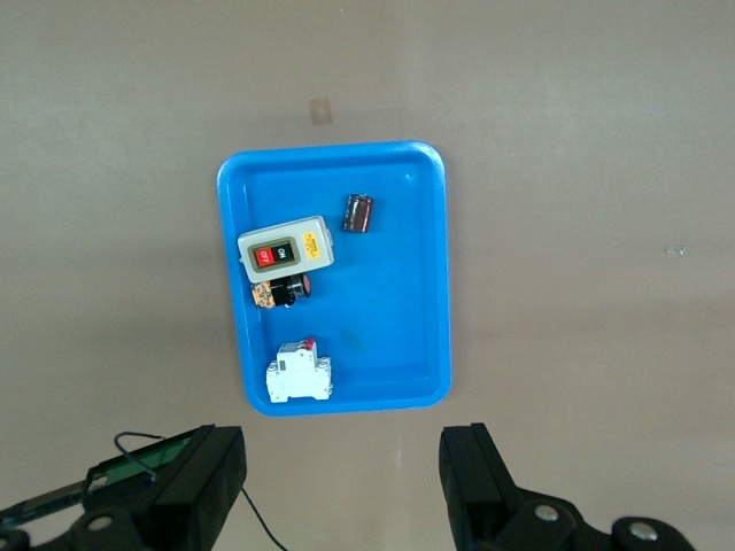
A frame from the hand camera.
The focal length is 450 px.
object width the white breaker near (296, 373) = 0.078 m
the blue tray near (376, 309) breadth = 0.261 m
